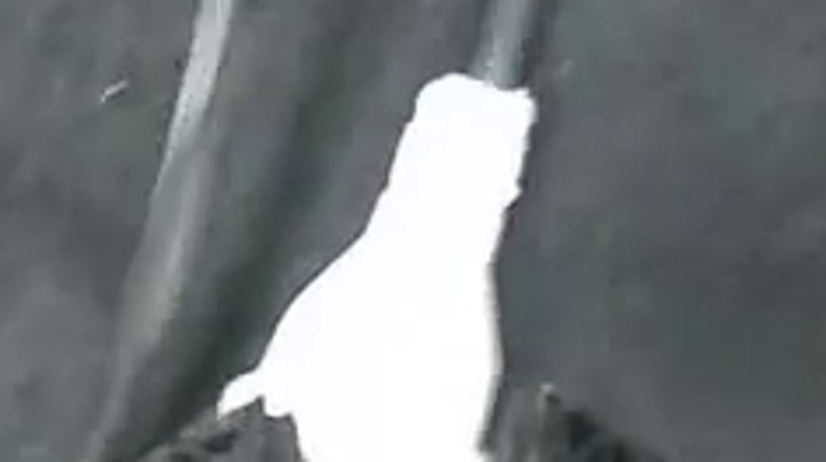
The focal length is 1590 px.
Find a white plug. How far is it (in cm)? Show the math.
Pixel: (383, 365)
Edges: (308, 285), (490, 403)
Size in pixels = √((490 − 308)² + (403 − 285)²) = 217 px
True size ≈ 2.2 cm
Distance = focal length × true size ÷ size in pixels = 1590 × 2.2 ÷ 217 = 16.1 cm
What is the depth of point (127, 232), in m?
0.154
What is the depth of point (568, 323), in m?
0.158
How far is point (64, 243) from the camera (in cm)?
15.4
